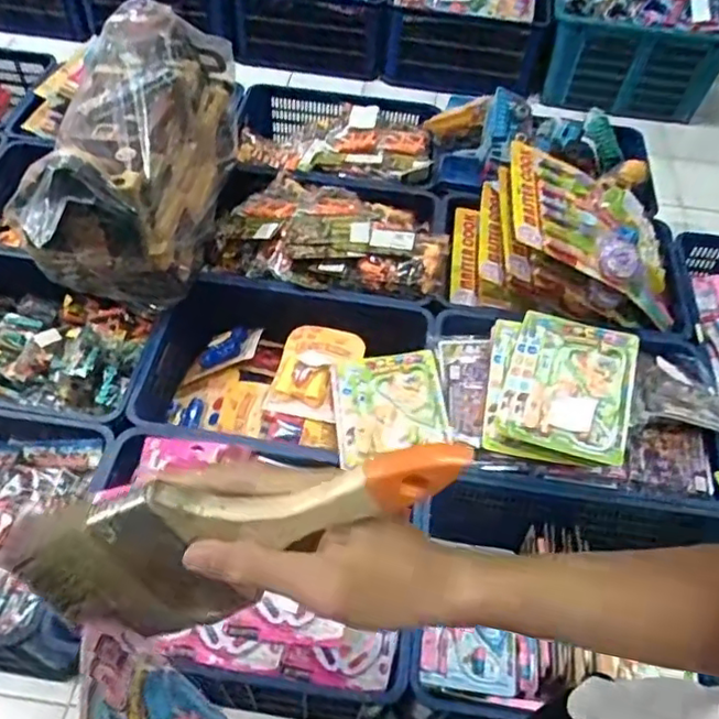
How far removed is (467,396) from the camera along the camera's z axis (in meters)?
1.39

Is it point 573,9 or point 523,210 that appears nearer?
point 523,210

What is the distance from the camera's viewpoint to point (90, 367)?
148.6 centimetres

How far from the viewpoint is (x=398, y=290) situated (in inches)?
63.43

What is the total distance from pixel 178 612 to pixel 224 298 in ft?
4.27

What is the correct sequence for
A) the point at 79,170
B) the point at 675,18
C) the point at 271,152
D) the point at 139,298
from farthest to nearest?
the point at 675,18
the point at 271,152
the point at 139,298
the point at 79,170

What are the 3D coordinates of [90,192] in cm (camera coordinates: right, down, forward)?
(-49.5, -30.8, 121.2)

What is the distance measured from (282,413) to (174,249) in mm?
420

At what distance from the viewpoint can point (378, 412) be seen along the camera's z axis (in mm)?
1394

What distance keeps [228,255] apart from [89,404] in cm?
49.4

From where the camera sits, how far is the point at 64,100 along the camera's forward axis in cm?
190.2

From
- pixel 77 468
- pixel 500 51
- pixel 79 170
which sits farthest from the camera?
pixel 500 51

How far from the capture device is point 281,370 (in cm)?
148.7

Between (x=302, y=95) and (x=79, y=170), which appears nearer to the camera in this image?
(x=79, y=170)

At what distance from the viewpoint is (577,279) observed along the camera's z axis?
154.4 cm

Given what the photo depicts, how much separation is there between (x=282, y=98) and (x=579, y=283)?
118.8 cm

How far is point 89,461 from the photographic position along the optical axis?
134.4 centimetres

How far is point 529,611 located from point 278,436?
112.1 cm

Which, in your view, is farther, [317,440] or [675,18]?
[675,18]

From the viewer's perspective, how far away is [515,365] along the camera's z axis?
1.36 m

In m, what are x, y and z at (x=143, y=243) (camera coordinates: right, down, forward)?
(-0.437, -0.234, 1.335)

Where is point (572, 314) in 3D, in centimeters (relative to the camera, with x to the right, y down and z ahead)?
(51.1, -10.9, 160.6)

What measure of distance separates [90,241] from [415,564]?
1.23 metres
